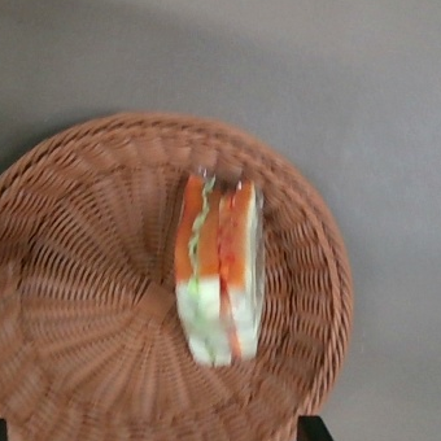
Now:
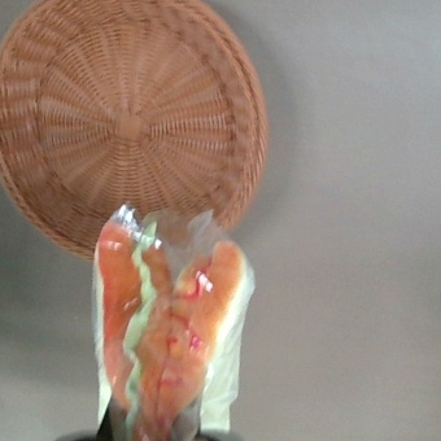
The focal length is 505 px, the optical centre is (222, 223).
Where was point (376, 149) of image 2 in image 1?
[437, 368]
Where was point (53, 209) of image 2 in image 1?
[20, 392]
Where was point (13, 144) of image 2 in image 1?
out of view
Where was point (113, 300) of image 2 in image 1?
moved
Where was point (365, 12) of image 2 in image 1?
out of view
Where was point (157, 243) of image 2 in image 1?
moved
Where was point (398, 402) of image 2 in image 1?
out of view
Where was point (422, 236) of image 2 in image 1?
out of view
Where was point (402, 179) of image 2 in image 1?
out of view
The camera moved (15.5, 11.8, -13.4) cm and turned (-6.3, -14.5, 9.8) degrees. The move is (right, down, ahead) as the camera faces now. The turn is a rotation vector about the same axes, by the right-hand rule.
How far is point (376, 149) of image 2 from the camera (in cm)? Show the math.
In image 1: (437, 368)
Lens distortion: small
Without the rotation = (437, 368) rotated by (6.3, 14.5, -9.8) degrees = (624, 273)
Disparity in x = 624 - 376 = 248 px
Pixels from centre = 624 - 222 = 402 px
Depth = (focal length * move right - pixels from centre * move ahead) / disparity = (505 * 15.5 - 402 * (-13.4)) / 248 = (7827.5 - (-5386.8)) / 248 = 13214.3 / 248 = 53.3 cm
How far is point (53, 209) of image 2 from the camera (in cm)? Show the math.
In image 1: (20, 392)
Lens distortion: small
Without the rotation = (20, 392) rotated by (6.3, 14.5, -9.8) degrees = (184, 343)
Disparity in y = 343 - 209 = 134 px
Pixels from centre = 343 - 223 = 120 px
Depth = (focal length * move down - pixels from centre * move ahead) / disparity = (505 * 11.8 - 120 * (-13.4)) / 134 = (5959 - (-1608)) / 134 = 7567 / 134 = 56.5 cm
